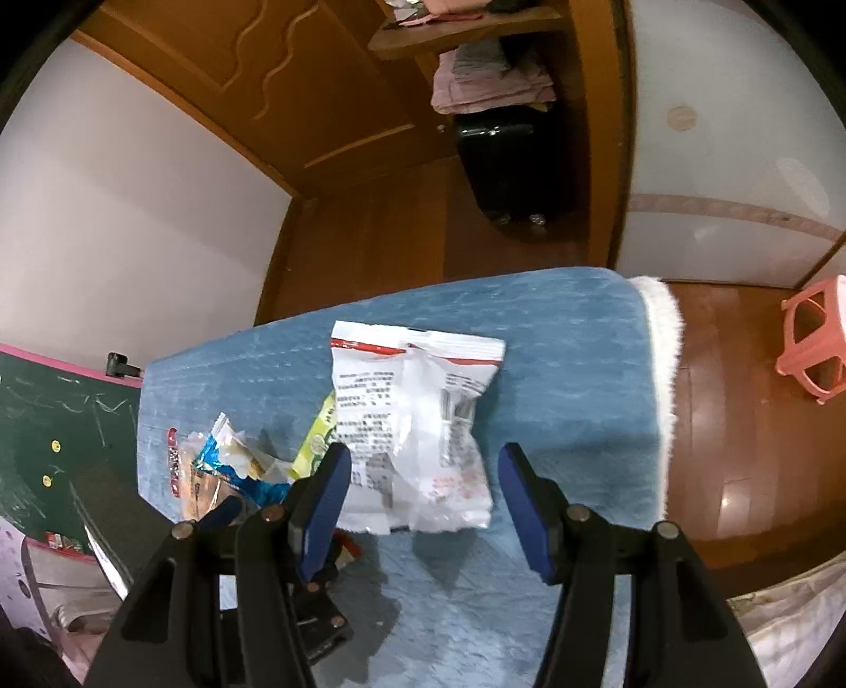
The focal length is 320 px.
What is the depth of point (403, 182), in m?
1.138
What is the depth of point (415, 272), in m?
1.016
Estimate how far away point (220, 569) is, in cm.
6.1
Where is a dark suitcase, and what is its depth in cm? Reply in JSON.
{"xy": [508, 164], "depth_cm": 65.2}
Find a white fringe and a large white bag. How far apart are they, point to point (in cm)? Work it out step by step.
White fringe: pixel (661, 360), depth: about 14.7 cm
Large white bag: pixel (413, 429), depth: about 13.4 cm
Difference in the image plane: about 14.2 cm
Depth difference = 14.7 - 13.4 = 1.3 cm
Straight-line distance = sqrt(difference in the image plane^2 + depth difference^2) = sqrt(14.2^2 + 1.3^2) = 14.3 cm
